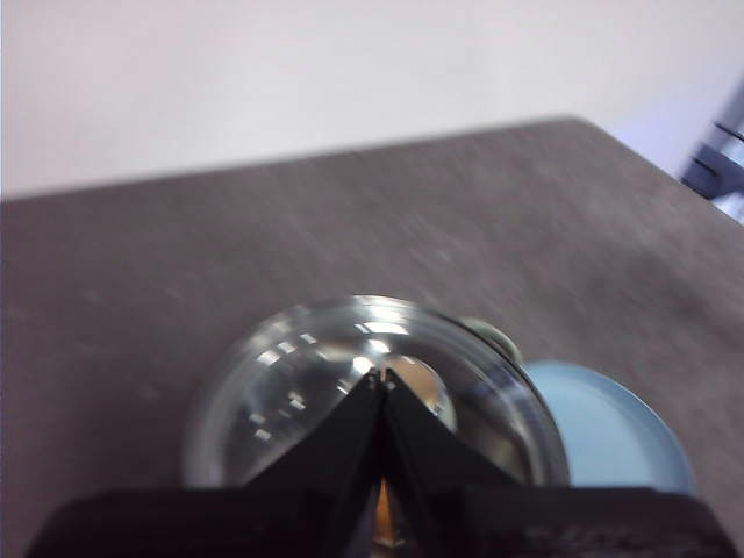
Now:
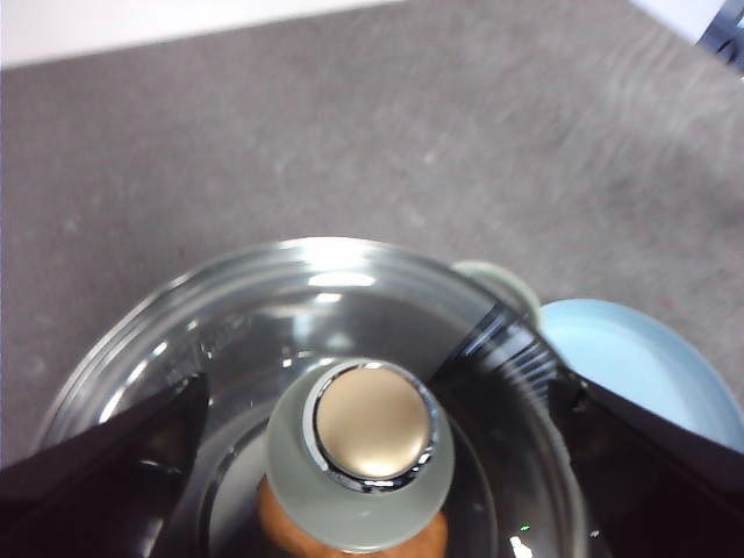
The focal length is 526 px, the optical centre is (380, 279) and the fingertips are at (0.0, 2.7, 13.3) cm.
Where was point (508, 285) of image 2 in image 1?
[498, 338]
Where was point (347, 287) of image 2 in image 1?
[386, 333]
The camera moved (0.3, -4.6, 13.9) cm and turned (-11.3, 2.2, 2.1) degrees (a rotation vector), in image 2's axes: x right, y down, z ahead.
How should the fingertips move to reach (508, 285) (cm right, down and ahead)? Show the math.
Match in image 1: (498, 338)
Lens distortion: small
With the camera's turn undone = (498, 338) rotated by (11.3, -2.2, -2.1) degrees = (477, 230)
Shift in y = 230 − 285 = -55 px
Pixels from centre = 230 − 279 = -49 px
Depth = (focal length × move down − pixels from centre × move ahead) / shift = (526 × (-4.6) − (-49) × 13.9) / (-55) = (-2419.6 − (-681.1)) / (-55) = -1738.5 / (-55) = 31.6 cm
Right of the camera = (x − centre x) × depth / focal length = (508 − 380) × 31.6 / 526 = 7.7 cm
Down from the camera = (y − centre y) × depth / focal length = (285 − 279) × 31.6 / 526 = 0.4 cm
Offset = (right, down, depth) − fingertips = (7.7, 0.4, 31.6) − (0.0, 2.7, 13.3) = (7.7, -2.3, 18.3) cm
Between the fingers? no
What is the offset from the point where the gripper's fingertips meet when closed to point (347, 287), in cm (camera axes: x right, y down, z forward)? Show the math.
Match in image 1: (386, 333)
Lens distortion: small
With the camera's turn undone = (386, 333) rotated by (11.3, -2.2, -2.1) degrees = (366, 229)
Shift in y = 229 − 287 = -58 px
Pixels from centre = 229 − 279 = -50 px
Depth = (focal length × move down − pixels from centre × move ahead) / shift = (526 × (-4.6) − (-50) × 13.9) / (-58) = (-2419.6 − (-695)) / (-58) = -1724.6 / (-58) = 29.7 cm
Right of the camera = (x − centre x) × depth / focal length = (347 − 380) × 29.7 / 526 = -1.9 cm
Down from the camera = (y − centre y) × depth / focal length = (287 − 279) × 29.7 / 526 = 0.5 cm
Offset = (right, down, depth) − fingertips = (-1.9, 0.5, 29.7) − (0.0, 2.7, 13.3) = (-1.9, -2.2, 16.4) cm
Between the fingers? no
